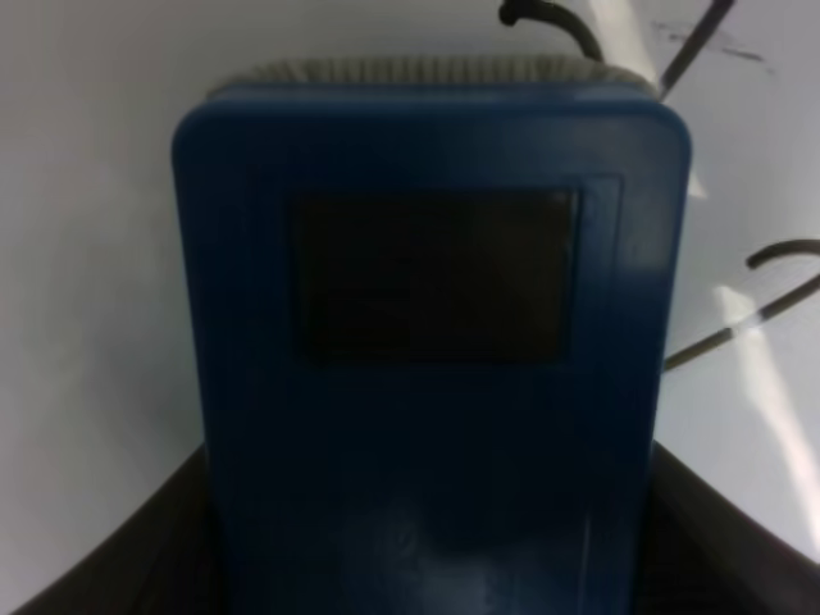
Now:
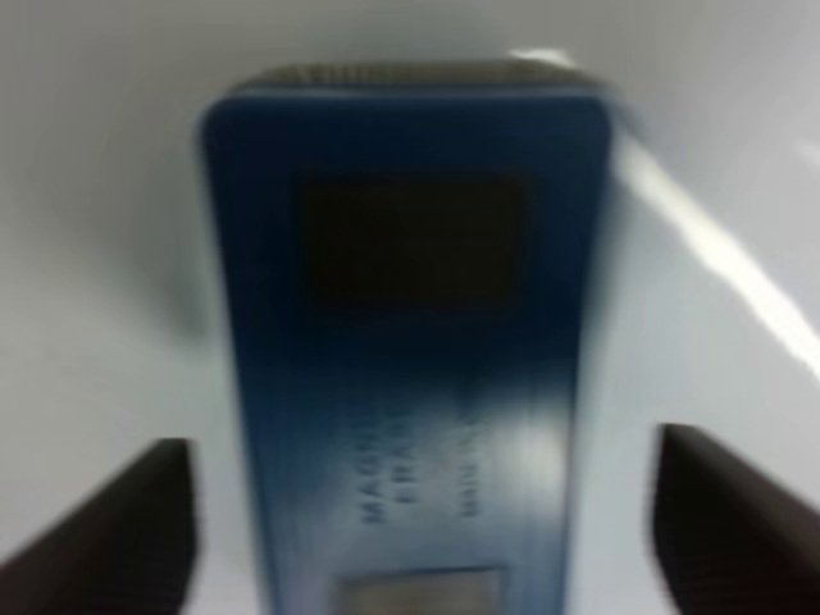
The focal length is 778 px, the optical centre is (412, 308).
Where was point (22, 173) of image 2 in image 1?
out of view
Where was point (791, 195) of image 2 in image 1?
out of view
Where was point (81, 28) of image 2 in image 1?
out of view
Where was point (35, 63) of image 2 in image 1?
out of view
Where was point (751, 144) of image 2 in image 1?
out of view
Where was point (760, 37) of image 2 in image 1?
out of view
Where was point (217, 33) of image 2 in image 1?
out of view
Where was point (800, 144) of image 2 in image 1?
out of view
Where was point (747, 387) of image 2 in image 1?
out of view
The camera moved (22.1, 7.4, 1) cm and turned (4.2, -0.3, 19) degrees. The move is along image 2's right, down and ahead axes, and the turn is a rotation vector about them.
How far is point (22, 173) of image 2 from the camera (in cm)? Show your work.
In image 1: out of view, so can't triangulate
Depth ≈ 13.0 cm
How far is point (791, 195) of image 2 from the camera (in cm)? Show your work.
In image 1: out of view, so can't triangulate
Depth ≈ 13.9 cm
